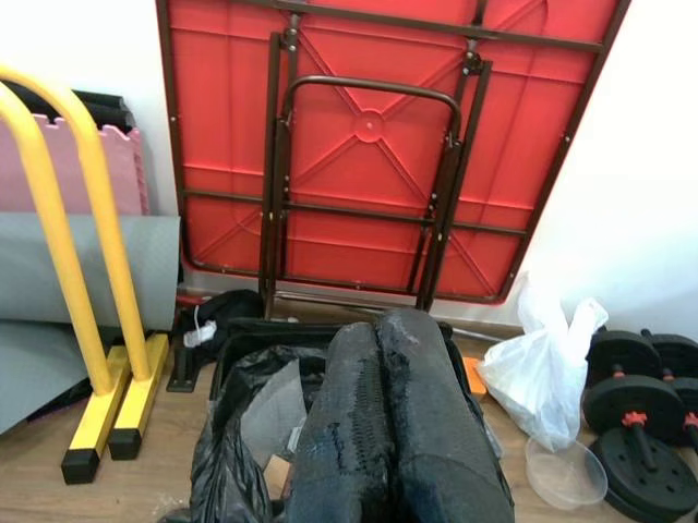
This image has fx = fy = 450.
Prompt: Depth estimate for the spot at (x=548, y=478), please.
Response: About 1.007 metres from the camera.

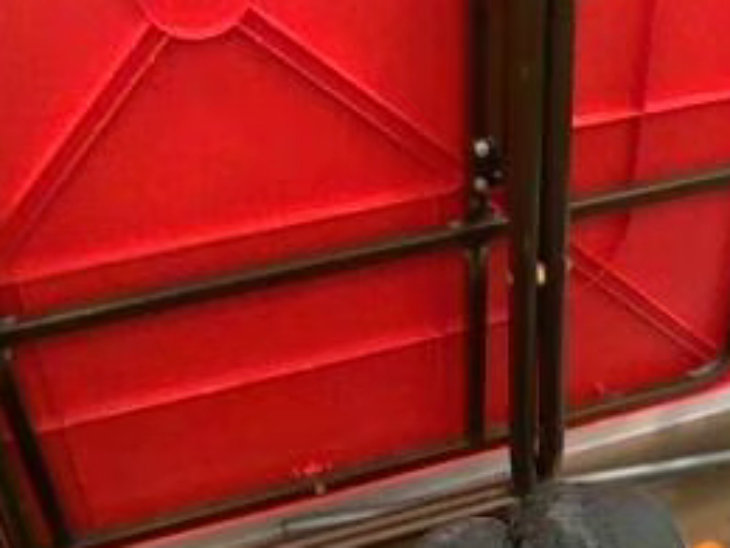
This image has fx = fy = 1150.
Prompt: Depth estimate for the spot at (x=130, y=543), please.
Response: About 0.887 metres from the camera.

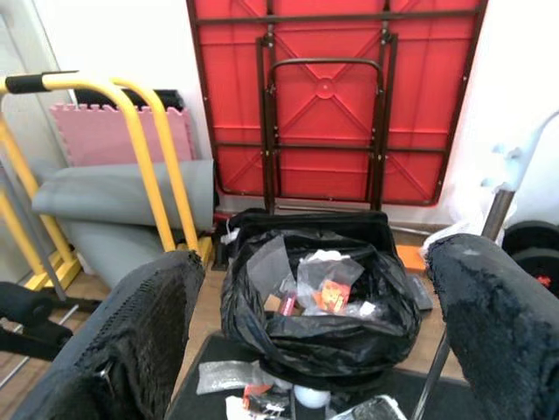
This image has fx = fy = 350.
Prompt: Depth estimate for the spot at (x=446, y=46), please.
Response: About 1.054 metres from the camera.

